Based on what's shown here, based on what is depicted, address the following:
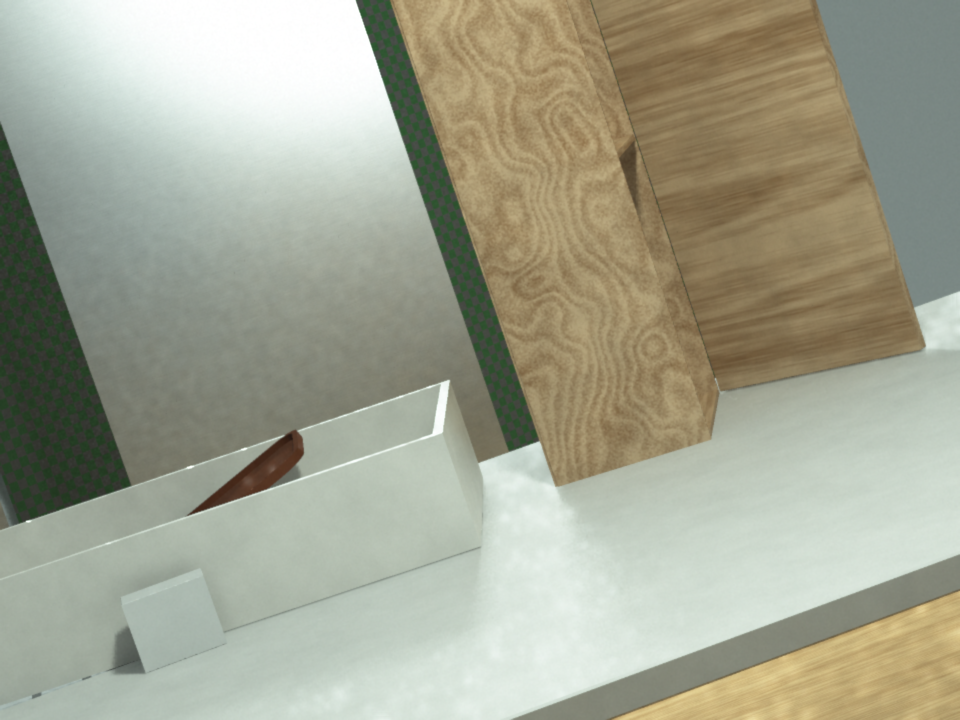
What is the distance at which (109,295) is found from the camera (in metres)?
4.523

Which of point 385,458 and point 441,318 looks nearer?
point 385,458

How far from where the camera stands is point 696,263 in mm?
2826

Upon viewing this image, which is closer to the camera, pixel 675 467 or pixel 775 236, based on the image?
pixel 675 467

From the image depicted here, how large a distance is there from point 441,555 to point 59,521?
59.6 cm

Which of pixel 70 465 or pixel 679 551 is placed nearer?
pixel 679 551

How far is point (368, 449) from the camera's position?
2.816 m

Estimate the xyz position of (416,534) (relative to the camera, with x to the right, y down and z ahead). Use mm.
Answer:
(-63, 173, 2431)

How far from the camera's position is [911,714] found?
3727mm

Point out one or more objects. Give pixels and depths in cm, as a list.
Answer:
- box (173, 620): 237.5 cm

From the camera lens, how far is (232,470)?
2.820 metres

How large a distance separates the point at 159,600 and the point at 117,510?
0.470 meters

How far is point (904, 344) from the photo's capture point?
269.4cm

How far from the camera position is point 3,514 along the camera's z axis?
453.2 centimetres

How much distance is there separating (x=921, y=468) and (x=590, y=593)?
0.309m

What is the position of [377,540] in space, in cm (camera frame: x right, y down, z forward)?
(-10.1, 17.9, 243.2)

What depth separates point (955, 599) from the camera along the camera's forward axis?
4.260 m

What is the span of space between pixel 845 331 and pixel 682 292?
209 millimetres
